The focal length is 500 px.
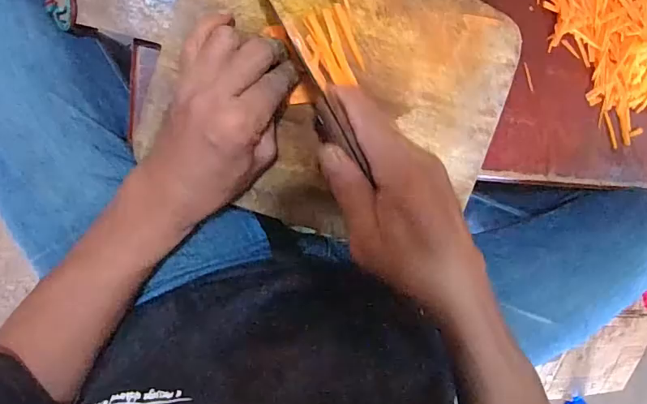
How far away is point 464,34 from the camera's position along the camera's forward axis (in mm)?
401

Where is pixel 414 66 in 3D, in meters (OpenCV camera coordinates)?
(0.079, -0.111, 0.401)

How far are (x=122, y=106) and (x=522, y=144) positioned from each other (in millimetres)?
384

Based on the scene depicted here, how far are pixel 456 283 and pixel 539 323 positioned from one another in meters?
0.229

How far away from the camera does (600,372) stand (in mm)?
1273

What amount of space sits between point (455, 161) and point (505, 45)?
11.4 cm

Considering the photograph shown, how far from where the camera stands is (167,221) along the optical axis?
0.336 m

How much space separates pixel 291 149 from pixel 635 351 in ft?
4.763

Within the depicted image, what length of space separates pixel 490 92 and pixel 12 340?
44.4 centimetres

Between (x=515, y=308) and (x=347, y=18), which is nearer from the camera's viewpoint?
(x=347, y=18)

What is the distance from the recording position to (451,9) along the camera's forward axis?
39.0 cm

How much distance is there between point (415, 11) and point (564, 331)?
14.03 inches

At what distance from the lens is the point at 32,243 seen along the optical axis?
35.5cm

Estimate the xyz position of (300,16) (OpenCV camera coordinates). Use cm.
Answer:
(-1.6, -14.2, 36.4)

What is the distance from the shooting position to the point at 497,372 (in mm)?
331

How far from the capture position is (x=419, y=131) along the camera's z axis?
420mm

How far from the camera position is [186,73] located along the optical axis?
320mm

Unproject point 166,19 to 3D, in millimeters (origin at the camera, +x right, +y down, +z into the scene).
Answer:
(-117, -137, 343)

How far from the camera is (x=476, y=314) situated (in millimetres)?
324
